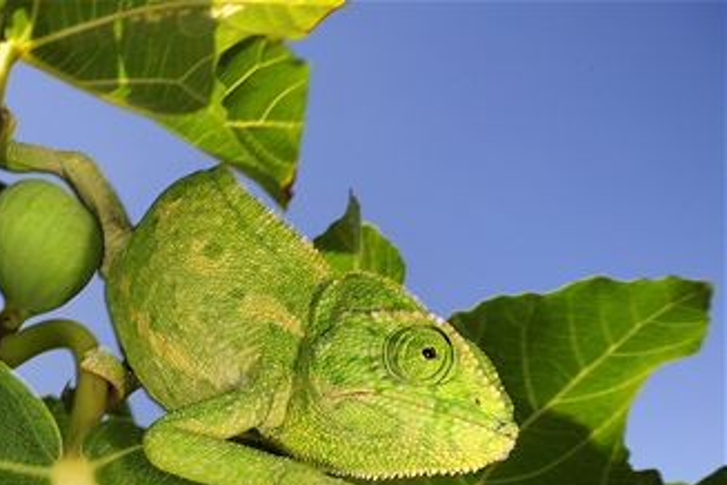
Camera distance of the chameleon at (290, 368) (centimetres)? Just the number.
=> 40.7
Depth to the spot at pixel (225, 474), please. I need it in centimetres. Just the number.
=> 38.8
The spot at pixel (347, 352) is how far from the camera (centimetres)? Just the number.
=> 39.3
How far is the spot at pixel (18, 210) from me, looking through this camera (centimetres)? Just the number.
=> 44.5
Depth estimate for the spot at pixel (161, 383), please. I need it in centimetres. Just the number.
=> 42.7
